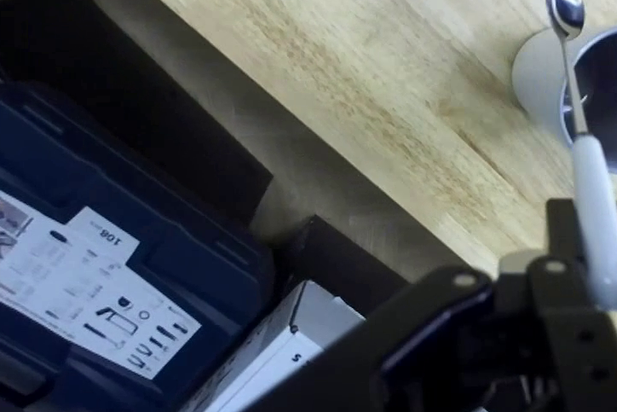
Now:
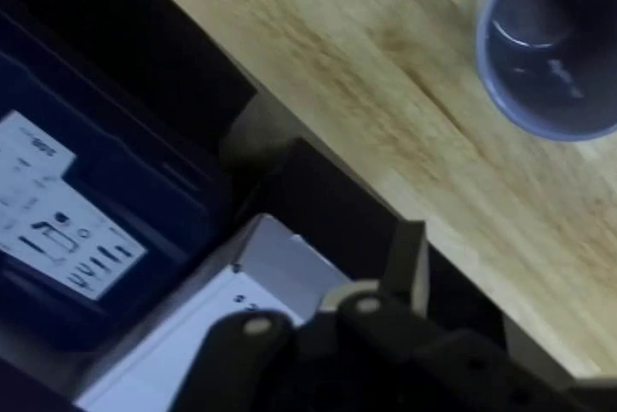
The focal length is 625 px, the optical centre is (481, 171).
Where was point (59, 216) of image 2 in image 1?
[122, 300]
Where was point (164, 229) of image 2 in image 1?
[218, 303]
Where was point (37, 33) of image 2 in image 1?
[101, 136]
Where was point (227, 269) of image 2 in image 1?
[286, 330]
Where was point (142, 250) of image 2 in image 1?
[198, 325]
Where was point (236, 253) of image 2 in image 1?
[291, 316]
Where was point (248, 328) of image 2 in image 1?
on the gripper
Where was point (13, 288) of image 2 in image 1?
[76, 376]
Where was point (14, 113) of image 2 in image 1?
[86, 209]
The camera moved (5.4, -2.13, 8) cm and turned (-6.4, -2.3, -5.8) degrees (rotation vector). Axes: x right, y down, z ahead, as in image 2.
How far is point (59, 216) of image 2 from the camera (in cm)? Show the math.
In image 1: (122, 300)
Lens distortion: small
Without the rotation = (122, 300) rotated by (6.4, 2.3, 5.8) degrees = (152, 193)
Disparity in x = 152 - 59 = 93 px
Pixels from centre = 152 - 481 = -329 px
Depth = (focal length * move right - pixels from centre * move ahead) / disparity = (625 * 5.4 - (-329) * 8) / 93 = (3375 - (-2632)) / 93 = 6007 / 93 = 64.6 cm
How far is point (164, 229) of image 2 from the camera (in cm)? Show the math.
In image 1: (218, 303)
Lens distortion: small
Without the rotation = (218, 303) rotated by (6.4, 2.3, 5.8) degrees = (243, 205)
Disparity in x = 243 - 164 = 79 px
Pixels from centre = 243 - 481 = -238 px
Depth = (focal length * move right - pixels from centre * move ahead) / disparity = (625 * 5.4 - (-238) * 8) / 79 = (3375 - (-1904)) / 79 = 5279 / 79 = 66.8 cm
